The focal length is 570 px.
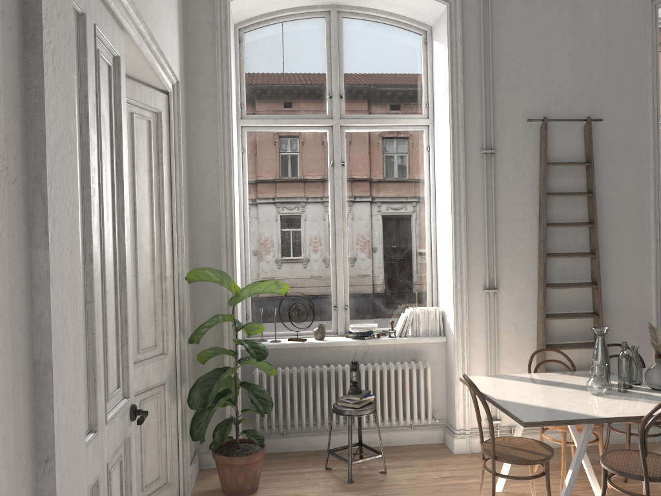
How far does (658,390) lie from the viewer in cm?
368

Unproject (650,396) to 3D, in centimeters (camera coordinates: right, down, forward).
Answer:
(198, 89, 354)

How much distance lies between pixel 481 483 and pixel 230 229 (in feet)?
8.58

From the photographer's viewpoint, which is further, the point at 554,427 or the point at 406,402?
the point at 406,402

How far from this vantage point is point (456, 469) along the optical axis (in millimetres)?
4457

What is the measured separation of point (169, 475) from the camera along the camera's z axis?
379cm

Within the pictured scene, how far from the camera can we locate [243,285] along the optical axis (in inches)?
200

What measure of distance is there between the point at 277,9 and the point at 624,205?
11.4ft

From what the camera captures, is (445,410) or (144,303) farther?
(445,410)

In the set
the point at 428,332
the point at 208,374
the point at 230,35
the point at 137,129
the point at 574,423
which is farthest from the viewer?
the point at 428,332

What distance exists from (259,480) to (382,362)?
138 cm

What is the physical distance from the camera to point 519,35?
15.8 ft

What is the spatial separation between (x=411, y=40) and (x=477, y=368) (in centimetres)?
299

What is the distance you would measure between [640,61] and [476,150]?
165cm

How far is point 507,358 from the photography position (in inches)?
190

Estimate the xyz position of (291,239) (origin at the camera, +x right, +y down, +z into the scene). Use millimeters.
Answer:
(-352, -117, 5159)

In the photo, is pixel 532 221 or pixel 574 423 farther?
pixel 532 221

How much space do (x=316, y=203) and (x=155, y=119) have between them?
5.96 ft

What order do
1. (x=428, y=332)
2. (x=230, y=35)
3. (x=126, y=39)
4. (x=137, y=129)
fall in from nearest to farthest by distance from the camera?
(x=126, y=39)
(x=137, y=129)
(x=230, y=35)
(x=428, y=332)

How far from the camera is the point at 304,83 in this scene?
5.16 m

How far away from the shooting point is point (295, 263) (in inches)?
203

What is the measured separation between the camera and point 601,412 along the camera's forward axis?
10.7ft

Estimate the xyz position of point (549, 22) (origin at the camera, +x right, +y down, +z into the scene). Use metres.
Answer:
(1.85, -1.95, 4.84)
